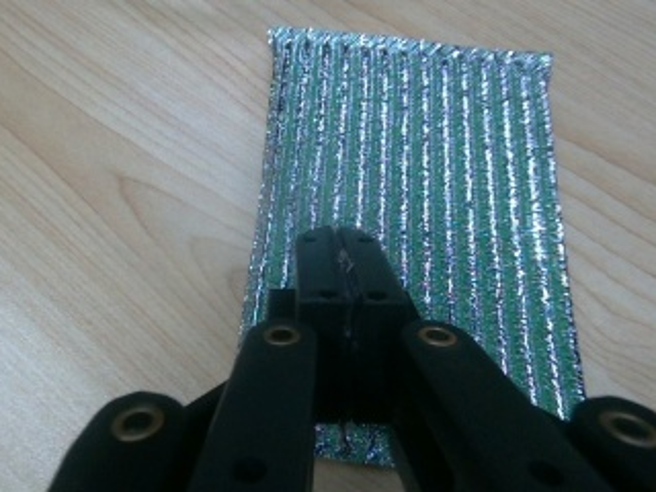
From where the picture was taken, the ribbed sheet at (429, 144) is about 6.0 inches away.
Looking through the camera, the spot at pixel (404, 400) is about 2.9 inches away.
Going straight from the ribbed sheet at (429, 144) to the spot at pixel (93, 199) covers 4.3 inches.
